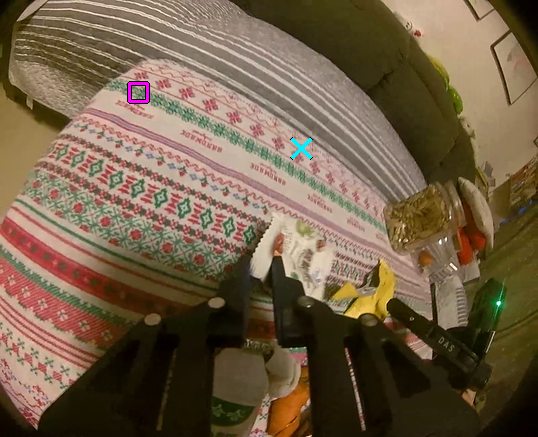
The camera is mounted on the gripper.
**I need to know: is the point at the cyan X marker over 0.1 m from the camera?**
Yes

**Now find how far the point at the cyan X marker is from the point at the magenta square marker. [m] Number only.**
0.193

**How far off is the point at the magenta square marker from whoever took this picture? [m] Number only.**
0.145

